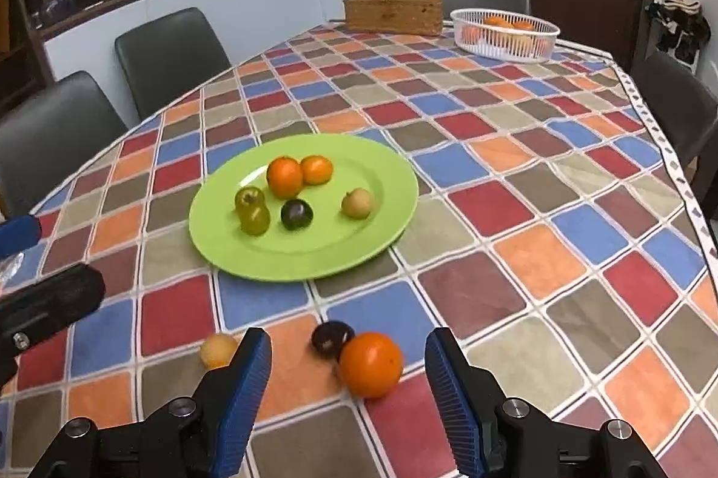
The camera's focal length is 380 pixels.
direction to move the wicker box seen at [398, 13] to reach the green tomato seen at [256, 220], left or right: left
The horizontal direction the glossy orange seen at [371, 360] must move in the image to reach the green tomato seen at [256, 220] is left.
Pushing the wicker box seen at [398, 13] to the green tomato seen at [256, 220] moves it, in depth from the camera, closer
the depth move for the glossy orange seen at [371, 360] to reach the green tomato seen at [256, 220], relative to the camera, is farther
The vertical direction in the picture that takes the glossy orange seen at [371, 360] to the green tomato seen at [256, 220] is up.
